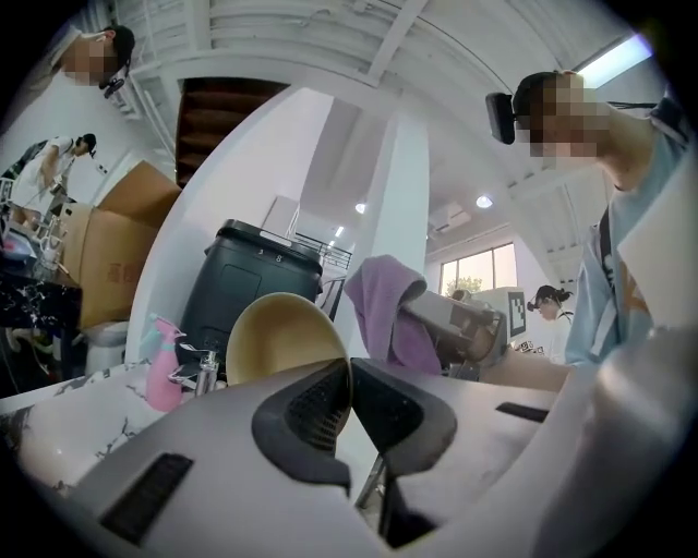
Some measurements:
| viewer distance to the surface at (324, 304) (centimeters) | 107.0 |
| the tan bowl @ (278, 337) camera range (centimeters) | 12.6 |
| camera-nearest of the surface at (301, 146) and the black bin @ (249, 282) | black bin @ (249, 282) |
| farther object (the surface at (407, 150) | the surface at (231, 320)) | surface at (407, 150) |
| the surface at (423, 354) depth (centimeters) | 13.7 |
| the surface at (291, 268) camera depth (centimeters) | 68.6 |
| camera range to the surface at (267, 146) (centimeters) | 94.2 |
